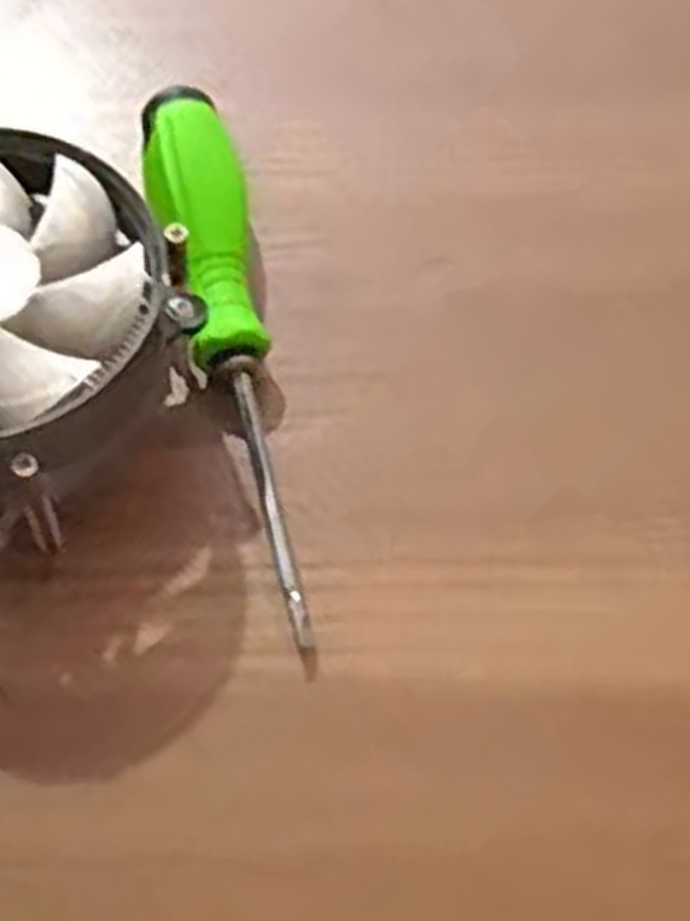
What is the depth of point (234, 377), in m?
0.34
